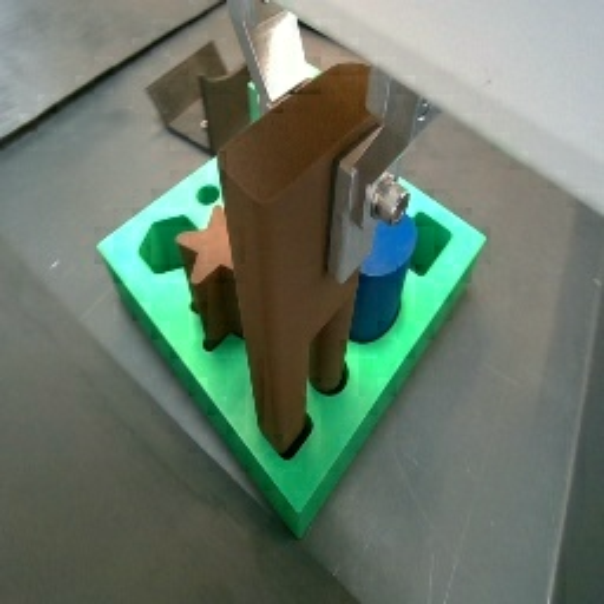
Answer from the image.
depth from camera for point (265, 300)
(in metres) roughly 0.137 m
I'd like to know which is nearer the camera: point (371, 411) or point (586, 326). point (371, 411)
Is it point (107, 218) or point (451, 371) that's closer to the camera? point (451, 371)
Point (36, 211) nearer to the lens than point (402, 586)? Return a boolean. false
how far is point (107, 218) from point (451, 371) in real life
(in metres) roughly 0.359 m
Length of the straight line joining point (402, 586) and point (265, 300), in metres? roughly 0.180 m
